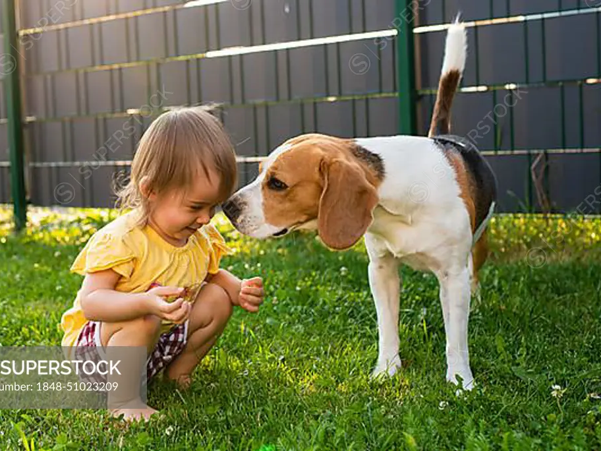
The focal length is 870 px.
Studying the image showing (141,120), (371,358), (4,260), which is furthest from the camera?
(141,120)

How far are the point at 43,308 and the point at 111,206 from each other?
3.19 metres

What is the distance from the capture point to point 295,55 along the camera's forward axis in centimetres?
638

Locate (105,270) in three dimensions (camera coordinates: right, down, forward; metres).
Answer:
(-0.64, 0.15, 2.84)

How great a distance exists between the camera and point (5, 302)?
455cm

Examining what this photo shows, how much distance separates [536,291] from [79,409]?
2416 millimetres

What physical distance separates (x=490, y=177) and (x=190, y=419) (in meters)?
1.77

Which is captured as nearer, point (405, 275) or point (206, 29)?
point (405, 275)

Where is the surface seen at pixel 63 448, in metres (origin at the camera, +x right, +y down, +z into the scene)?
(-0.71, 0.66, 2.58)

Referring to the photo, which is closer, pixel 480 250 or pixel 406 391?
pixel 406 391

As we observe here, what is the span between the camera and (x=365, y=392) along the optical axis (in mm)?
3048

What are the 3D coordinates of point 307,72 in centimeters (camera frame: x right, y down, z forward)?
(5, -112, 634)

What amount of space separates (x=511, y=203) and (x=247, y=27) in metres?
2.41

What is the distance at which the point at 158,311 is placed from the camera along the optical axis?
267cm

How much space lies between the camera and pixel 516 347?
3543 millimetres

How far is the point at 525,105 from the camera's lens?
555 cm

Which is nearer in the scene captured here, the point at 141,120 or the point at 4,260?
the point at 4,260

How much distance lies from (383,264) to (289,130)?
323cm

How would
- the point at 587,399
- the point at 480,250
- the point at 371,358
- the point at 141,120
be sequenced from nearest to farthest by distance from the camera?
the point at 587,399, the point at 371,358, the point at 480,250, the point at 141,120

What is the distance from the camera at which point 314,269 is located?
5083mm

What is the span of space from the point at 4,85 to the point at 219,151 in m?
5.74

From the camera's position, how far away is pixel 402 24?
18.6 ft

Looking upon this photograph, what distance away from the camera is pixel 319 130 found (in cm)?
633
